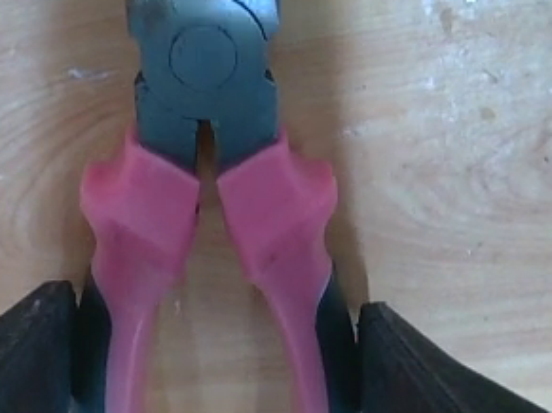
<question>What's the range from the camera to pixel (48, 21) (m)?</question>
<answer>0.128 metres</answer>
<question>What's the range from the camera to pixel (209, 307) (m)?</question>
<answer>0.154 metres</answer>
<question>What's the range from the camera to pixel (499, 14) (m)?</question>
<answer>0.131 metres</answer>
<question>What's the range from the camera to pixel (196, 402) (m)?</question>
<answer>0.165 metres</answer>
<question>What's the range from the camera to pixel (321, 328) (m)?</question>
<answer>0.133 metres</answer>
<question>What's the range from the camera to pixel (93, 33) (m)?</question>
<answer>0.129 metres</answer>
